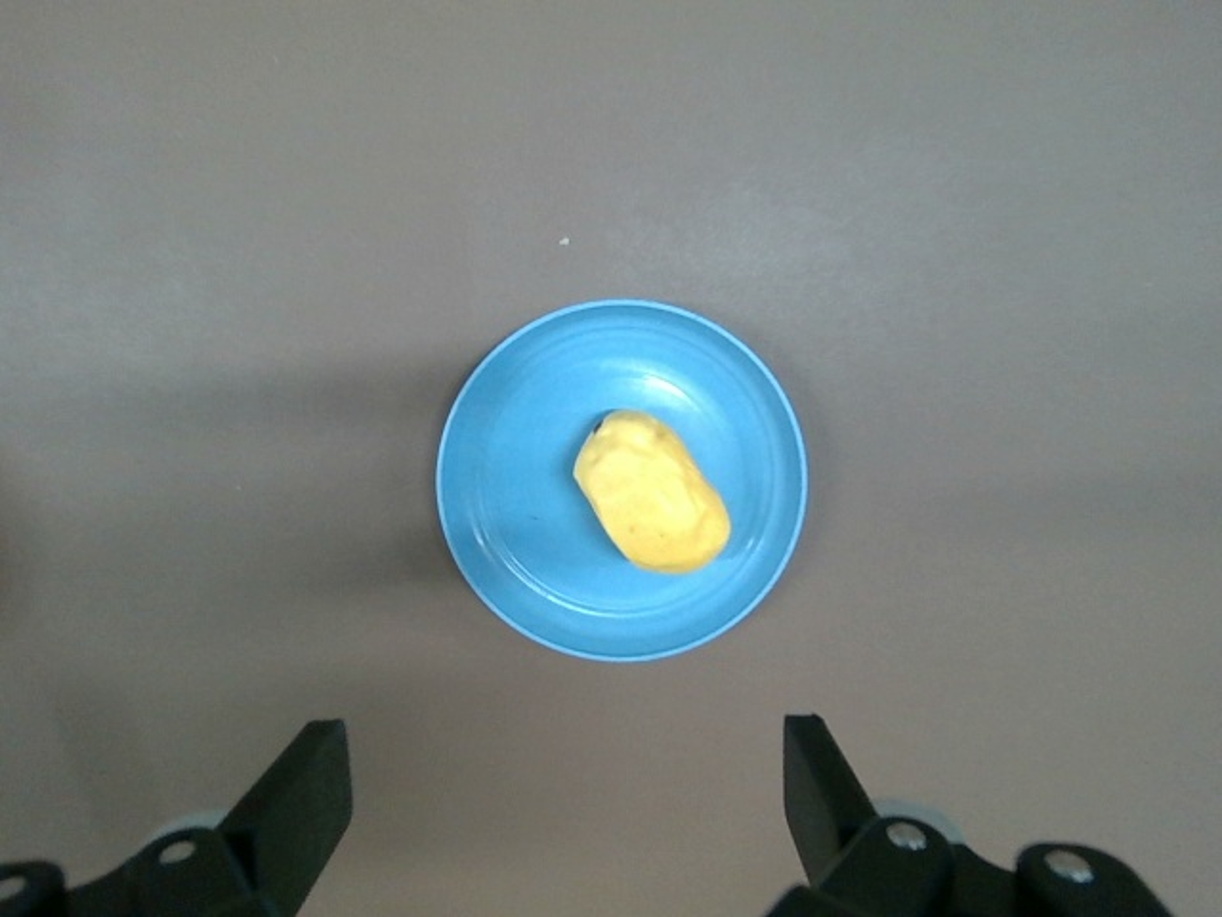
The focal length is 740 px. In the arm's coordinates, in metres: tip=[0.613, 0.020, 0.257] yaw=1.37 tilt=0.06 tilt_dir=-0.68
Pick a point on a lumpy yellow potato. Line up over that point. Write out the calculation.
Lumpy yellow potato: pixel (655, 505)
Spot straight below the gripper: (601, 511)
Offset right in the image ≈ 0.027 m
Offset up in the image ≈ 0.004 m
Image right, in the arm's axes = (cos(yaw), sin(yaw)) = (cos(1.37), sin(1.37)) = (0.199, 0.980)
Image up, in the arm's axes = (-sin(yaw), cos(yaw)) = (-0.980, 0.199)
Move = offset right * image right + offset up * image up = 0.027 * (0.199, 0.980) + 0.004 * (-0.980, 0.199) = (0.001, 0.027) m
Target = tip + move = (0.613, 0.020) + (0.001, 0.027) = (0.614, 0.047) m
Distance to move = sqrt(0.001^2 + 0.027^2) = 0.027 m
Lined up to begin with (within 0.02 m)? 0.027 >= 0.02, so no
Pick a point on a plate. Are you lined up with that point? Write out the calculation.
Plate: pixel (531, 549)
Spot straight below the gripper: (601, 511)
Offset right in the image ≈ -0.041 m
Offset up in the image ≈ -0.033 m
Image right, in the arm's axes = (cos(yaw), sin(yaw)) = (cos(1.37), sin(1.37)) = (0.199, 0.980)
Image up, in the arm's axes = (-sin(yaw), cos(yaw)) = (-0.980, 0.199)
Move = offset right * image right + offset up * image up = -0.041 * (0.199, 0.980) + (-0.033) * (-0.980, 0.199) = (0.024, -0.047) m
Target = tip + move = (0.613, 0.020) + (0.024, -0.047) = (0.637, -0.027) m
Distance to move = sqrt(0.024^2 + (-0.047)^2) = 0.053 m
Lined up (within 0.02 m)? 0.053 >= 0.02, so no
